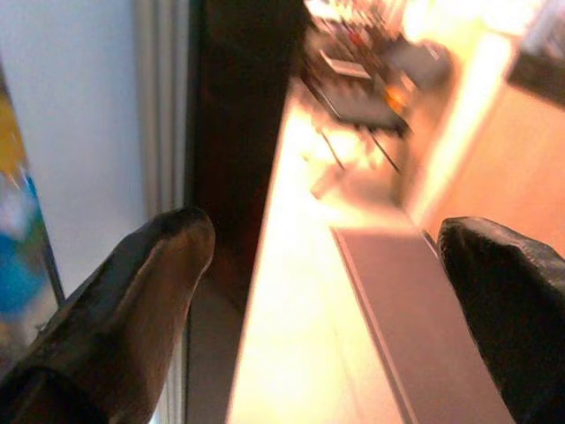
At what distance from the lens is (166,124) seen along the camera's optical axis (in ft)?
0.276

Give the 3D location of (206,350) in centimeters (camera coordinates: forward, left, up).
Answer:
(13.8, 2.9, -5.5)

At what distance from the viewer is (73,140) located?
0.091m

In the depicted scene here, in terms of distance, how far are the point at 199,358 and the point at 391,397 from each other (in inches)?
35.91

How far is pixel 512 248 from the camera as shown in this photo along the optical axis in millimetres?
71

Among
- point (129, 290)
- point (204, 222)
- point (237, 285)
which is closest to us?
point (129, 290)

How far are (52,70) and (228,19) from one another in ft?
0.139

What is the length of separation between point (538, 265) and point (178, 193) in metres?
0.081

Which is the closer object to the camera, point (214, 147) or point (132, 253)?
point (132, 253)

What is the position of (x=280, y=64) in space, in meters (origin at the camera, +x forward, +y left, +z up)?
(0.080, 0.000, 0.032)

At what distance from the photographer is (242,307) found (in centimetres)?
12.8

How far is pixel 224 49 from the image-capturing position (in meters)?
0.076

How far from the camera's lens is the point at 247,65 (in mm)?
79

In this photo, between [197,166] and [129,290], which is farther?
[197,166]

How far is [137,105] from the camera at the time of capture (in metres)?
0.082

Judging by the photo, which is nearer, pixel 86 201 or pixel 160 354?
pixel 160 354

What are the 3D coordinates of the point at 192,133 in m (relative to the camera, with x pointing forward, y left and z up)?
(0.086, 0.022, 0.018)

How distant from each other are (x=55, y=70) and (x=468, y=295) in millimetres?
109

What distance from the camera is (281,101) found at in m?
0.086

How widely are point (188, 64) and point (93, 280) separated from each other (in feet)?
0.157

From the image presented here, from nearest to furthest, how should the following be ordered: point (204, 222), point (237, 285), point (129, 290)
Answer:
point (129, 290), point (204, 222), point (237, 285)

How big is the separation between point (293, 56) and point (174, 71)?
26 millimetres

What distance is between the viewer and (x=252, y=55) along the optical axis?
0.077m
